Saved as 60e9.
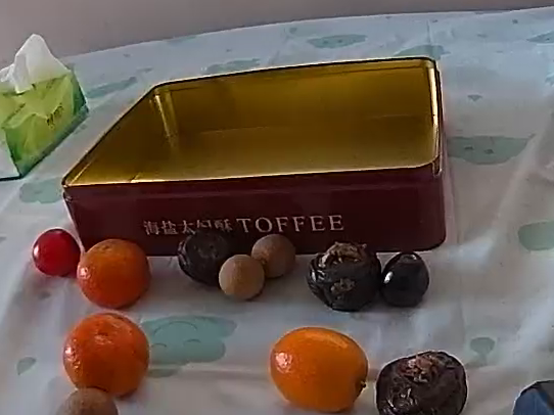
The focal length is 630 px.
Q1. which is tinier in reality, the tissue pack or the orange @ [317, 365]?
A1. The orange.

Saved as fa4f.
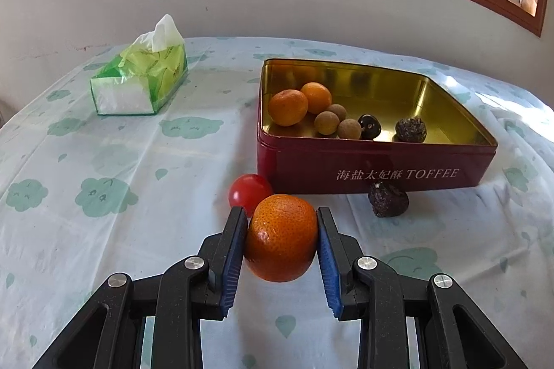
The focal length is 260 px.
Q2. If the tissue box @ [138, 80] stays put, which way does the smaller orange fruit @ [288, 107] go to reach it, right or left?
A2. Left.

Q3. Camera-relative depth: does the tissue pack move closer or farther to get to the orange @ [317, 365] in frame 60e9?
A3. Closer.

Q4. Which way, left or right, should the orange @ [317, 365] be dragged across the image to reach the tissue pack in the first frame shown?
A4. Left.

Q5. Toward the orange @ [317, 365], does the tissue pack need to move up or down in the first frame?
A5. Down.

